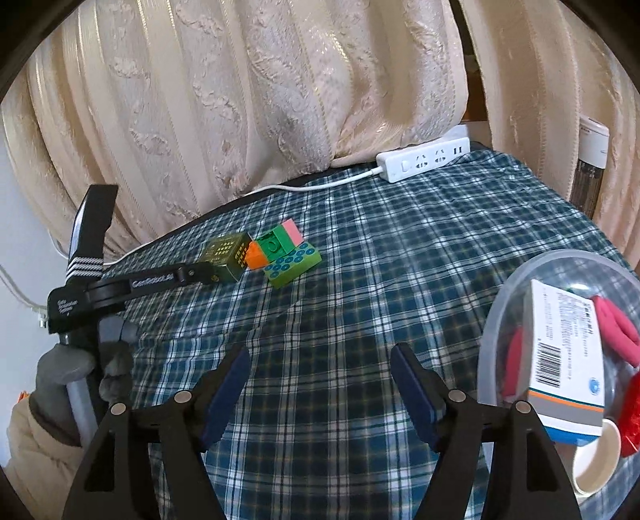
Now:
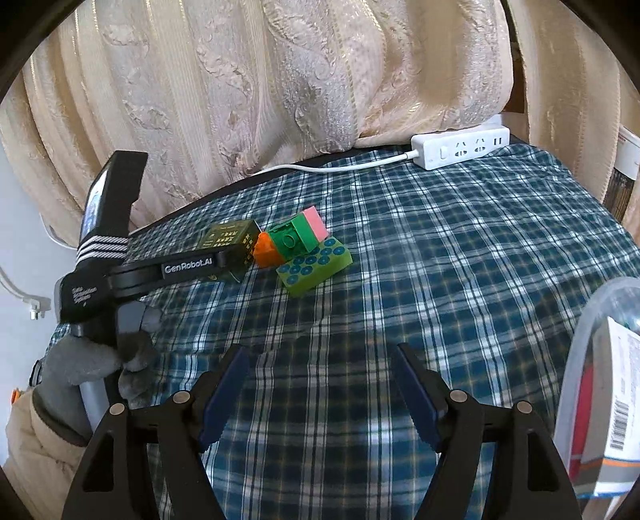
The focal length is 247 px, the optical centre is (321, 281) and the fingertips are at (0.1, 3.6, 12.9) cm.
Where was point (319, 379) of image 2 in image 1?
[292, 344]
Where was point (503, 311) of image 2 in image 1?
[441, 287]
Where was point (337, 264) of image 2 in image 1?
[309, 262]
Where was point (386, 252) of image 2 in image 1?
[348, 250]
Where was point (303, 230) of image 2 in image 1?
[283, 237]
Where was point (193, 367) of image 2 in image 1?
[197, 347]
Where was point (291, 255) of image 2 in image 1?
[274, 257]
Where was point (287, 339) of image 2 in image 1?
[270, 318]
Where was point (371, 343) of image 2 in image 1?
[332, 316]
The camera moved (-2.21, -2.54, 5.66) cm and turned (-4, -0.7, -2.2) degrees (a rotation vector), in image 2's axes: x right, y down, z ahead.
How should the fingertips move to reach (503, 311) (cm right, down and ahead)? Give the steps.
Match in image 1: (441, 287)
Lens distortion: too large to triangulate
Estimated depth ~ 13.7 cm
Right of the camera ~ 12.7 cm
Down from the camera ~ 2.1 cm
Offset = (right, down, depth) - fingertips = (12.7, 2.1, 13.7) - (0.1, 3.6, 12.9) = (12.6, -1.5, 0.8) cm
Between the fingers? no
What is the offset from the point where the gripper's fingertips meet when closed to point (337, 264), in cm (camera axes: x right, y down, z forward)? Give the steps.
Match in image 1: (309, 262)
Lens distortion: small
Corrected for the turn = (309, 262) rotated by (4, 0.7, 2.2) degrees = (313, 244)
Disparity in x = 313 - 337 = -24 px
Pixels from centre = 313 - 321 = -8 px
Depth = (focal length * move right - pixels from centre * move ahead) / disparity = (247 * (-2.21) - (-8) * 5.66) / (-24) = (-545.87 - (-45.28)) / (-24) = -500.59 / (-24) = 20.9 cm
Right of the camera = (x - centre x) * depth / focal length = (337 - 321) * 20.9 / 247 = 1.4 cm
Down from the camera = (y - centre y) * depth / focal length = (264 - 281) * 20.9 / 247 = -1.4 cm
Offset = (right, down, depth) - fingertips = (1.4, -1.4, 20.9) - (0.1, 3.6, 12.9) = (1.3, -5.0, 8.0) cm
Between the fingers? no
